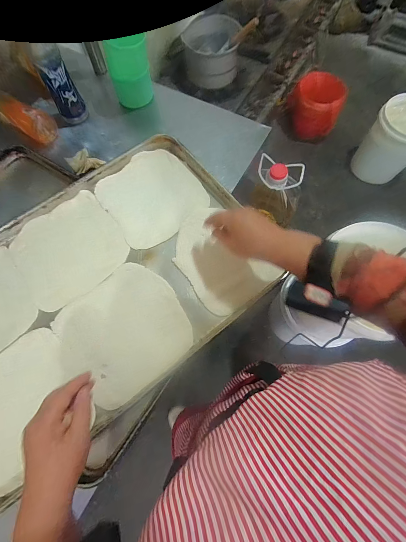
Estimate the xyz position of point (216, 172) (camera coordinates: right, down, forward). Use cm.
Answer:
(3.3, -24.5, 64.0)

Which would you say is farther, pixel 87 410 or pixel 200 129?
pixel 200 129

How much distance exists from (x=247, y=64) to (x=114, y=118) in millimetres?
1104

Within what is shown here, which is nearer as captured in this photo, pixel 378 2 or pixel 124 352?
pixel 124 352

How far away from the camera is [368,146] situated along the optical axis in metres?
1.410

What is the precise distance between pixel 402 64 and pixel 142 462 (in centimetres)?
274.2

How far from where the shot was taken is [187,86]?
137.6 centimetres

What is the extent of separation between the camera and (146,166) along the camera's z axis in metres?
0.547

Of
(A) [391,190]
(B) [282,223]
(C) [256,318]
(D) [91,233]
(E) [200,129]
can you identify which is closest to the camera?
(D) [91,233]

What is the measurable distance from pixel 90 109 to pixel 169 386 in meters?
1.146

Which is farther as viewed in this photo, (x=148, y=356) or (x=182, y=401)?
(x=182, y=401)

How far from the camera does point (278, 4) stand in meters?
1.480

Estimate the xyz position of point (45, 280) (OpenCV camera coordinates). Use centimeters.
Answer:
(-29.0, 1.8, 47.2)

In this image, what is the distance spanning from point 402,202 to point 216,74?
4.445 ft

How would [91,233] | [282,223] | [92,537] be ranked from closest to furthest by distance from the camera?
[92,537] < [91,233] < [282,223]

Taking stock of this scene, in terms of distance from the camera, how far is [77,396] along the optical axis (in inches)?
12.46

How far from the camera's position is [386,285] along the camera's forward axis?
282 mm

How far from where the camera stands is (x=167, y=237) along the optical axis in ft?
1.620

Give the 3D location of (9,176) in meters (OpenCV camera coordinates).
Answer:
(-0.448, -0.219, 0.593)

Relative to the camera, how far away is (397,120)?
128.3 cm

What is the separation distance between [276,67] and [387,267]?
1718 mm

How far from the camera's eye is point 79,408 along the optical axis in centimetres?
30.7

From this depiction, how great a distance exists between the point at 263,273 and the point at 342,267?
169mm
